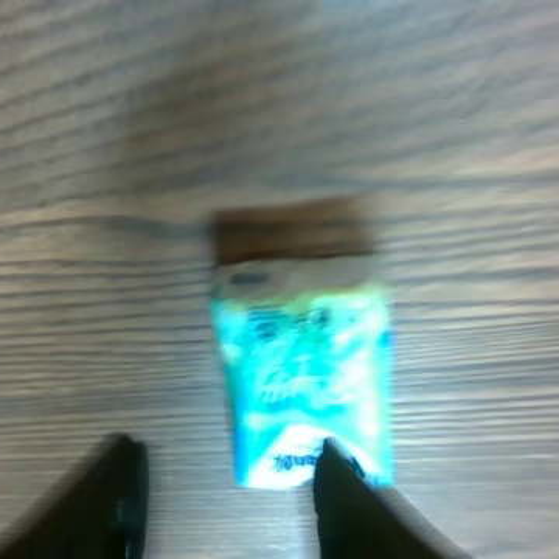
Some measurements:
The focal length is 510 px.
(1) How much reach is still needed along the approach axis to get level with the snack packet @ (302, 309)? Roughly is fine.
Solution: About 5 cm along the axis.
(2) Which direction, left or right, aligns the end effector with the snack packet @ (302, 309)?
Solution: From what I can see, right.
